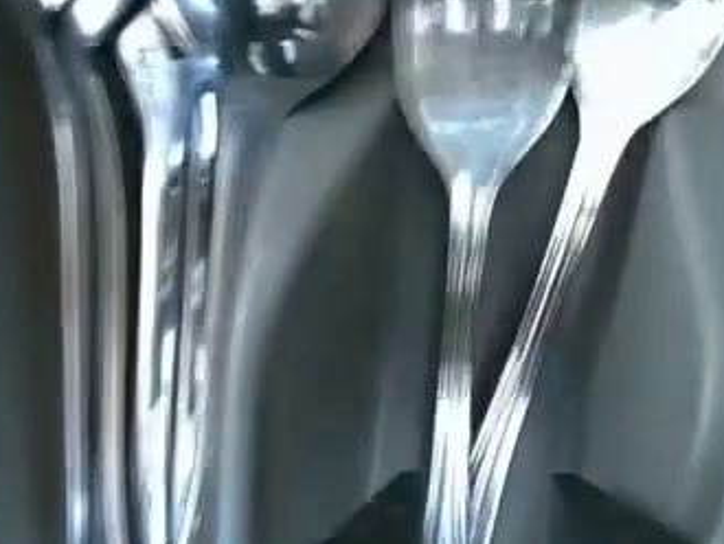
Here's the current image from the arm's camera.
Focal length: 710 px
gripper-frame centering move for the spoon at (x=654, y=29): 2.3 cm to the right, 6.8 cm up
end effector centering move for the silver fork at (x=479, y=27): 0.3 cm to the left, 6.8 cm up
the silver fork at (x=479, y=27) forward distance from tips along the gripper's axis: 1.7 cm
